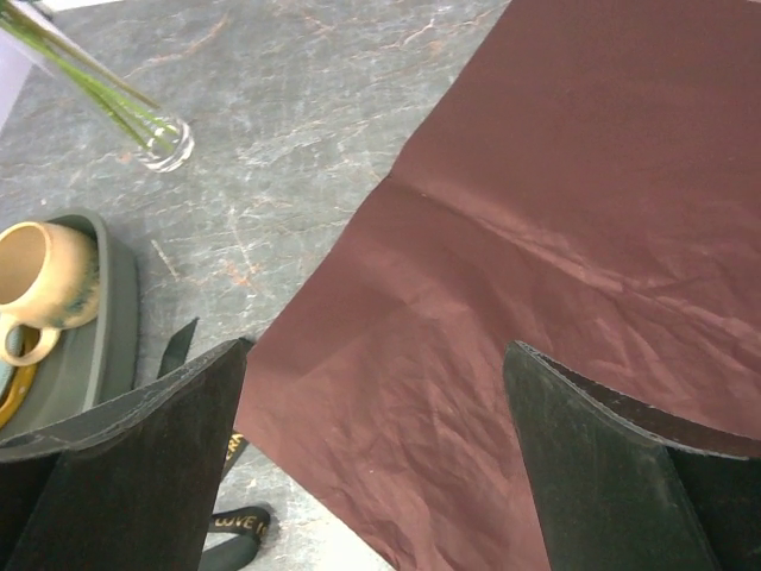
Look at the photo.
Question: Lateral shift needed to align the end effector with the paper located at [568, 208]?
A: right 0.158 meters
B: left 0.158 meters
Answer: A: right 0.158 meters

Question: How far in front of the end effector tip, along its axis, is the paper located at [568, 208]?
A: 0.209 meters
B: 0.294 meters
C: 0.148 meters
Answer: A: 0.209 meters

